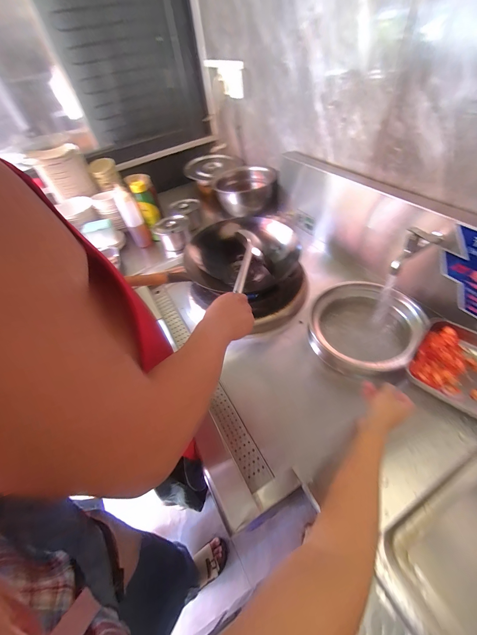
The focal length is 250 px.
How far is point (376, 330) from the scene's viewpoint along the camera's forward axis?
0.721 m

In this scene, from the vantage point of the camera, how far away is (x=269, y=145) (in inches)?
47.13

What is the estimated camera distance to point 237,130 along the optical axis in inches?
51.63

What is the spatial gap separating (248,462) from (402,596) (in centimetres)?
30.9

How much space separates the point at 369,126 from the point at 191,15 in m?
0.920

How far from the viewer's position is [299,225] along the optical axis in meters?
1.057

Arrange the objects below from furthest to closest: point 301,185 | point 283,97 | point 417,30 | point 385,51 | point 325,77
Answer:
point 301,185
point 283,97
point 325,77
point 385,51
point 417,30

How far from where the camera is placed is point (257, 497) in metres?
0.498

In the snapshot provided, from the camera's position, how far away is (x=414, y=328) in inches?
26.56

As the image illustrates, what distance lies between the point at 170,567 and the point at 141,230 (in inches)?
44.79

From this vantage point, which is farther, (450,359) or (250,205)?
(250,205)

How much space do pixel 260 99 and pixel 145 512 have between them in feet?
6.074

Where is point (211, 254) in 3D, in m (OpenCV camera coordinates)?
(-0.095, -0.224, 0.885)

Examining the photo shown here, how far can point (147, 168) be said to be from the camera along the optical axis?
1.426 meters

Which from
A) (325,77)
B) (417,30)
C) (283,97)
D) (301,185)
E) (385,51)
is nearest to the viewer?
(417,30)

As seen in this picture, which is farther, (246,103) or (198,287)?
(246,103)

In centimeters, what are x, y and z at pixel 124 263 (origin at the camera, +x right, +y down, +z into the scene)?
(-50.2, -23.7, 110.3)

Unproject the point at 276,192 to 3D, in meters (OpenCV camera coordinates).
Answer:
(0.174, -0.567, 1.133)

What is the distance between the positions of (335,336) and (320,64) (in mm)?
835

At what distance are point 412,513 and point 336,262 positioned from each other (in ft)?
2.642

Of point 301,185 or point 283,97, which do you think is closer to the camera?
point 283,97

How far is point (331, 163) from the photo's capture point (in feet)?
2.839

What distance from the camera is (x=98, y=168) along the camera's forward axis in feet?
3.787
